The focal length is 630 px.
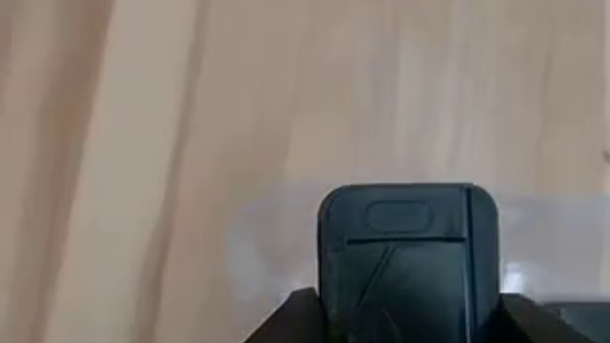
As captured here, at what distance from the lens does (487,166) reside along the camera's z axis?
0.886 ft

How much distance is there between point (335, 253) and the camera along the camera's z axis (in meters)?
0.10

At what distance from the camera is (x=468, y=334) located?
0.09 metres

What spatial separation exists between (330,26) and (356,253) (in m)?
0.21

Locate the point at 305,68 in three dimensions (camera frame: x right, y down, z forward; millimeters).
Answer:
(1, -47, 294)

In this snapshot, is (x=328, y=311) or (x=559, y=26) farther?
(x=559, y=26)

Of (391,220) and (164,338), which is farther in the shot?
(164,338)

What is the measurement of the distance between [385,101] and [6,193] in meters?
0.18

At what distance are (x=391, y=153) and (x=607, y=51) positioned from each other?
110mm

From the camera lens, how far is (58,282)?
27.9 cm

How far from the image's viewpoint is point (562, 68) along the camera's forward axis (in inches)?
10.96

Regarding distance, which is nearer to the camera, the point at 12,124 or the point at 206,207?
the point at 206,207

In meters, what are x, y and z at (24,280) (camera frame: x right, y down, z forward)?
(-0.123, 0.048, 0.281)

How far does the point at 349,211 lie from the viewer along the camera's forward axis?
0.10 m

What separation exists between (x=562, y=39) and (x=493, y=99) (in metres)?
0.04

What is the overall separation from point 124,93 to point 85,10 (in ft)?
0.16

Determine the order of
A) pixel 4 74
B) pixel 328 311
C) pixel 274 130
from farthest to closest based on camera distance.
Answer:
pixel 4 74 > pixel 274 130 > pixel 328 311

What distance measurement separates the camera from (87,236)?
0.28 metres

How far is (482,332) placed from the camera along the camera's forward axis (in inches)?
3.73

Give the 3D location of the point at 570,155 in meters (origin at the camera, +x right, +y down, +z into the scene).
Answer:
(0.117, -0.007, 0.267)

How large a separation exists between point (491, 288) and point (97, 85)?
0.25m

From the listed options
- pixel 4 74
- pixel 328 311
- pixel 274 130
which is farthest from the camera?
pixel 4 74

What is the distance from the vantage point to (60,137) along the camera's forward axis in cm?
29.9
